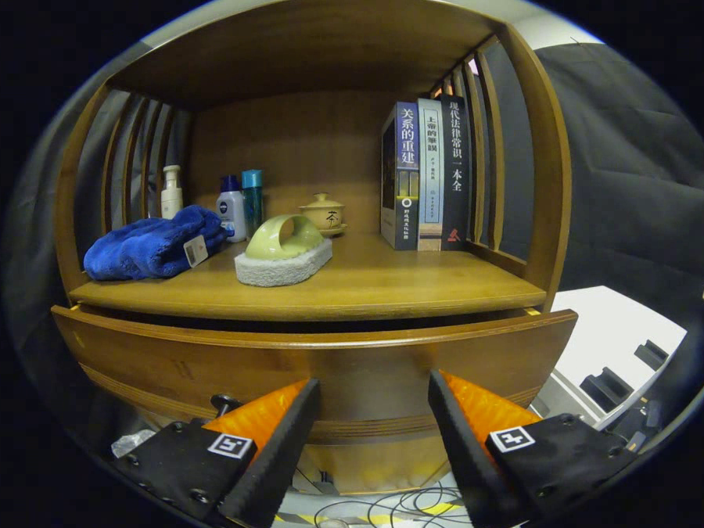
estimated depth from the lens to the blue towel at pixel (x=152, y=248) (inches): 8.5
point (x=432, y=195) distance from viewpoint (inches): 13.1
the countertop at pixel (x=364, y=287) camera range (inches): 8.4
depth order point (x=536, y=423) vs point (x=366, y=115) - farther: point (x=366, y=115)
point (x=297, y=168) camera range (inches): 19.8
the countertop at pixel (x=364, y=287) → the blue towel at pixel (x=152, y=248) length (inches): 9.2
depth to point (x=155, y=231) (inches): 10.0
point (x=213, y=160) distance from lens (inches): 19.1
